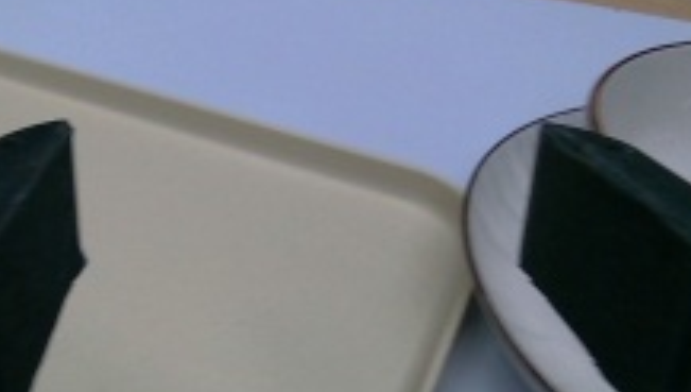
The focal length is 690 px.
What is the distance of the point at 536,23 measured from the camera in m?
0.408

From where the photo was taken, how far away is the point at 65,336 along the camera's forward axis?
0.695ft

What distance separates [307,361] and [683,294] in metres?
0.149

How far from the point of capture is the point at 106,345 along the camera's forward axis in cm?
21.0

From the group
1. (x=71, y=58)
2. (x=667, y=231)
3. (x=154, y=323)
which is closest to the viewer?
(x=667, y=231)

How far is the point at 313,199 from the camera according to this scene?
27.1 cm

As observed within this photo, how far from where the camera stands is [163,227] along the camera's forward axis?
0.253 m

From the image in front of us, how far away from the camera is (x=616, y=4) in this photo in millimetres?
484

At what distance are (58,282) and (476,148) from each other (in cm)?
24.5

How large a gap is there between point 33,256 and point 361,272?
6.75 inches

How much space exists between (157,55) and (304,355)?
209mm

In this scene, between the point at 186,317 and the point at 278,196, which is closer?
the point at 186,317

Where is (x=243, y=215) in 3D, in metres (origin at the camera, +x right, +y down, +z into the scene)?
(-0.039, 0.007, 0.261)

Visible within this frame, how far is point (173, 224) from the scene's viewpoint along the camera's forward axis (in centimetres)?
25.4

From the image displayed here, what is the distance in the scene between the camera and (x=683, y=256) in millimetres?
77

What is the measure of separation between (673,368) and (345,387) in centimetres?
13.7

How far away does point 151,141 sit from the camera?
29.4 centimetres

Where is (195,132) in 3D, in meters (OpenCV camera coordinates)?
(-0.066, -0.028, 0.296)

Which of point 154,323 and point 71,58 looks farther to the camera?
point 71,58

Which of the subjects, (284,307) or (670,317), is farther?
(284,307)

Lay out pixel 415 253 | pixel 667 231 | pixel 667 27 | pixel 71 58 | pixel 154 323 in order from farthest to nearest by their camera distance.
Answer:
1. pixel 667 27
2. pixel 71 58
3. pixel 415 253
4. pixel 154 323
5. pixel 667 231

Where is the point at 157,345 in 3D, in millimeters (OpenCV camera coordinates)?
(-58, 46, 212)

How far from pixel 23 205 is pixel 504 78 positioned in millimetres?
313
